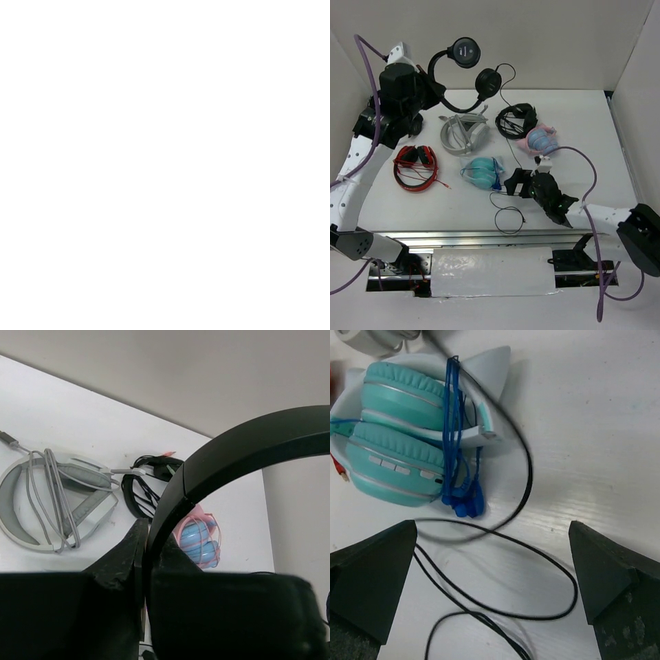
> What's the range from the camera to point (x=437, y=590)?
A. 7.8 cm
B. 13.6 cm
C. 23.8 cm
C
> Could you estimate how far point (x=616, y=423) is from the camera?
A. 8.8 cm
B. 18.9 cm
B
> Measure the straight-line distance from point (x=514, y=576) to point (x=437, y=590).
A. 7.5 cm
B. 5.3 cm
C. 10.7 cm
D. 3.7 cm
A
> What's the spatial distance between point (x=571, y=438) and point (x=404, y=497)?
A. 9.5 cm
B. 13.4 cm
B
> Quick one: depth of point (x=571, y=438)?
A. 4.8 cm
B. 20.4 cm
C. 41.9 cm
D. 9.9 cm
B
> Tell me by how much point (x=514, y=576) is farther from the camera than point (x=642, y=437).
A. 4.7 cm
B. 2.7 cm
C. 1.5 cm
B
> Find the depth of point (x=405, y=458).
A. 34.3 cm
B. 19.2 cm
B
